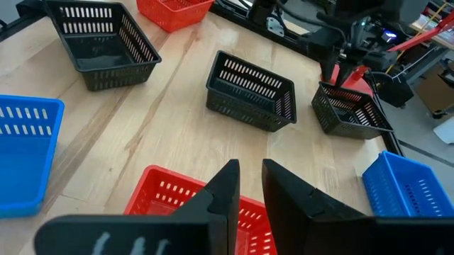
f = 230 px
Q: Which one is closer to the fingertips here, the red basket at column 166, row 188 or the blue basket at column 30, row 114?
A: the red basket
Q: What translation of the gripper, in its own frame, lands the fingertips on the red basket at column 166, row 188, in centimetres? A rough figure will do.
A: 7 centimeters to the left; 9 centimeters down; 11 centimeters forward
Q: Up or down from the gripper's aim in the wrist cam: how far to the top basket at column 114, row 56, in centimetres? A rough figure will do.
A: 4 centimeters up
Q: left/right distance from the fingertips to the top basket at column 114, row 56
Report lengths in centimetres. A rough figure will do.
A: 20 centimeters to the left
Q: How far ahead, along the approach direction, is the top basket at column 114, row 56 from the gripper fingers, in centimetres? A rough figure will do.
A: 30 centimeters
